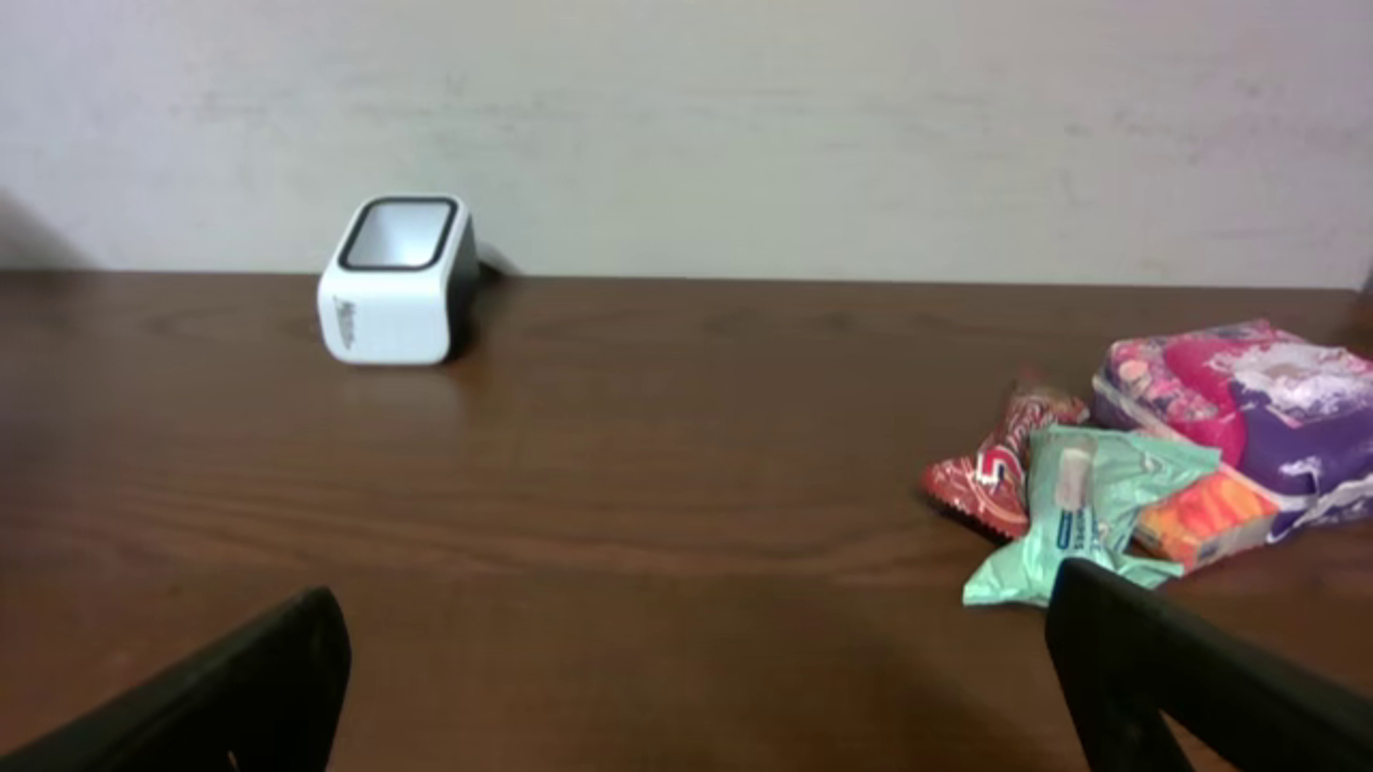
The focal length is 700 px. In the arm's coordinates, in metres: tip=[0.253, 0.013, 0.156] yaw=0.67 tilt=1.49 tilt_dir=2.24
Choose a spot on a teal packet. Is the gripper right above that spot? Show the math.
Teal packet: at (1084, 515)
Going straight down, the gripper lands: below the picture
Offset right in the picture ≈ 0.175 m
Offset up in the picture ≈ 0.170 m
Picture right, in the arm's axes = (cos(yaw), sin(yaw)) = (cos(0.67), sin(0.67)) = (0.784, 0.621)
Picture up, in the arm's axes = (-sin(yaw), cos(yaw)) = (-0.621, 0.784)
Move = offset right · picture right + offset up · picture up = 0.175 · (0.784, 0.621) + 0.170 · (-0.621, 0.784) = (0.032, 0.242) m
New position = tip + move = (0.253, 0.013) + (0.032, 0.242) = (0.285, 0.255) m
Distance to move = √(0.032² + 0.242²) = 0.244 m
Lined up (within 0.02 m)? 0.244 ≥ 0.02, so no
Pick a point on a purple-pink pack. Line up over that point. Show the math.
Purple-pink pack: at (1258, 408)
Going straight down, the gripper lands: below the picture
Offset right in the picture ≈ 0.282 m
Offset up in the picture ≈ 0.223 m
Picture right, in the arm's axes = (cos(yaw), sin(yaw)) = (cos(0.67), sin(0.67)) = (0.784, 0.621)
Picture up, in the arm's axes = (-sin(yaw), cos(yaw)) = (-0.621, 0.784)
Move = offset right · picture right + offset up · picture up = 0.282 · (0.784, 0.621) + 0.223 · (-0.621, 0.784) = (0.083, 0.350) m
New position = tip + move = (0.253, 0.013) + (0.083, 0.350) = (0.336, 0.363) m
Distance to move = √(0.083² + 0.350²) = 0.360 m
Lined up already (within 0.02 m)? 0.360 ≥ 0.02, so no
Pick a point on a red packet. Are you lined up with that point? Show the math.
Red packet: at (992, 472)
Going straight down, the gripper lands: below the picture
Offset right in the picture ≈ 0.144 m
Offset up in the picture ≈ 0.196 m
Picture right, in the arm's axes = (cos(yaw), sin(yaw)) = (cos(0.67), sin(0.67)) = (0.784, 0.621)
Picture up, in the arm's axes = (-sin(yaw), cos(yaw)) = (-0.621, 0.784)
Move = offset right · picture right + offset up · picture up = 0.144 · (0.784, 0.621) + 0.196 · (-0.621, 0.784) = (-0.009, 0.243) m
New position = tip + move = (0.253, 0.013) + (-0.009, 0.243) = (0.244, 0.256) m
Distance to move = √((-0.009)² + 0.243²) = 0.243 m
Lined up (within 0.02 m)? 0.243 ≥ 0.02, so no
